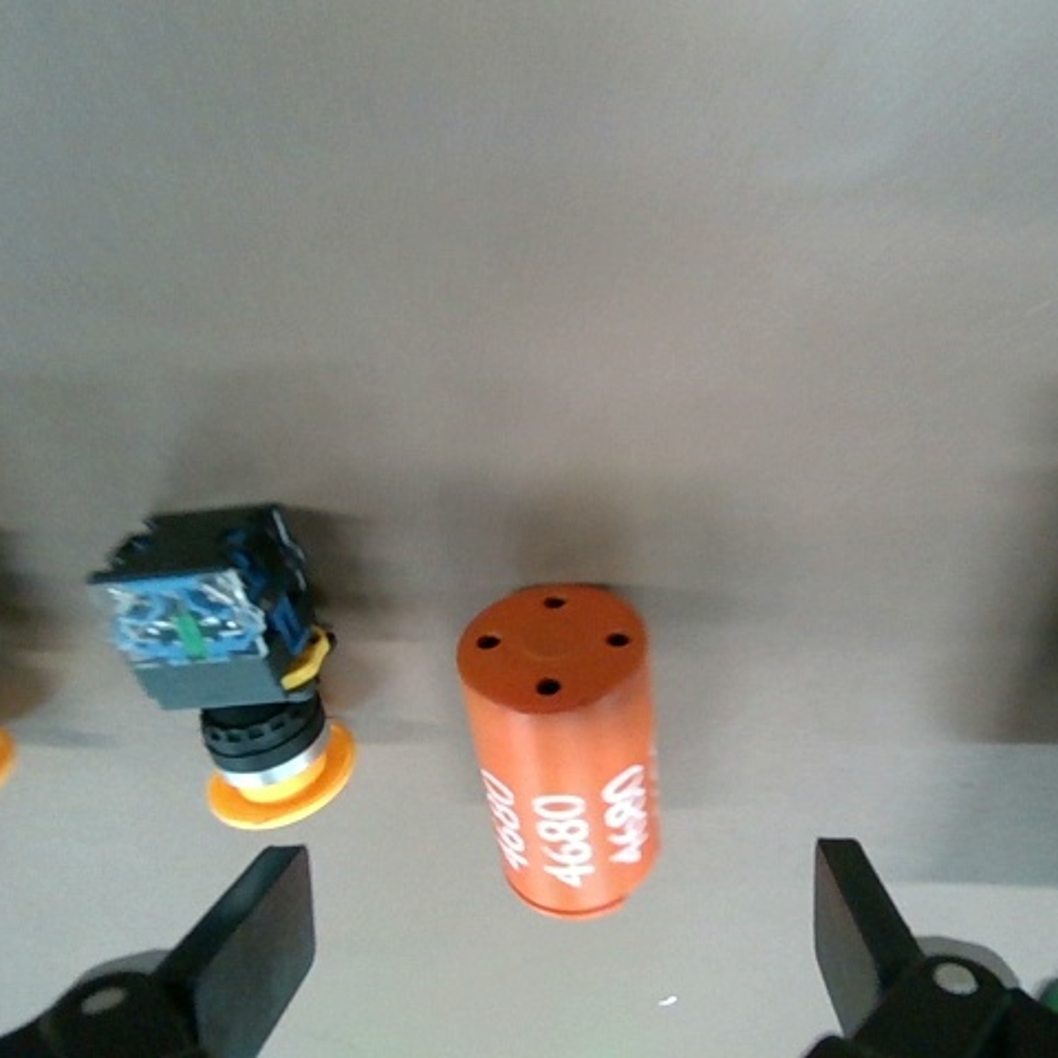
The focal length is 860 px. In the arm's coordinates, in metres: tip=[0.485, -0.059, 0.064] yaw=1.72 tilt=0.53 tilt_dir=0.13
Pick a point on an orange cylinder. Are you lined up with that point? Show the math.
Orange cylinder: at (554, 660)
Going straight down, the gripper lands at: (575, 734)
Gap right in the image ≈ -0.006 m
Gap up in the image ≈ 0.009 m
Image right, in the arm's axes = (cos(yaw), sin(yaw)) = (cos(1.72), sin(1.72)) = (-0.149, 0.989)
Image up, in the arm's axes = (-sin(yaw), cos(yaw)) = (-0.989, -0.149)
Move = gap right × image right + gap up × image up = -0.006 × (-0.149, 0.989) + 0.009 × (-0.989, -0.149) = (-0.008, -0.007) m
Target = tip + move = (0.485, -0.059) + (-0.008, -0.007) = (0.477, -0.066) m
Distance to move = √((-0.008)² + (-0.007)²) = 0.011 m
Lined up (within 0.02 m)? 0.011 < 0.02, so yes
